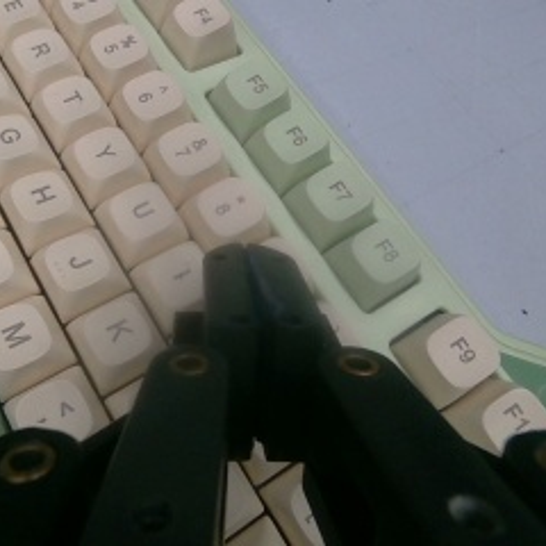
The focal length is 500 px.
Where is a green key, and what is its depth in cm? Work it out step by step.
Location: (374, 260)
Edge pixels: (344, 285), (410, 241)
Size in pixels = √((410 − 344)² + (285 − 241)²) = 79 px
Actual size ≈ 1.9 cm
Distance from the camera = focal length × actual size ÷ size in pixels = 500 × 1.9 ÷ 79 = 12.0 cm
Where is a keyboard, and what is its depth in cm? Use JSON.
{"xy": [21, 149], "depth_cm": 12.1}
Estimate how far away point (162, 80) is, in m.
0.13
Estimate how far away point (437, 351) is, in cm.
11.2
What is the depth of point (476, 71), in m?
0.22
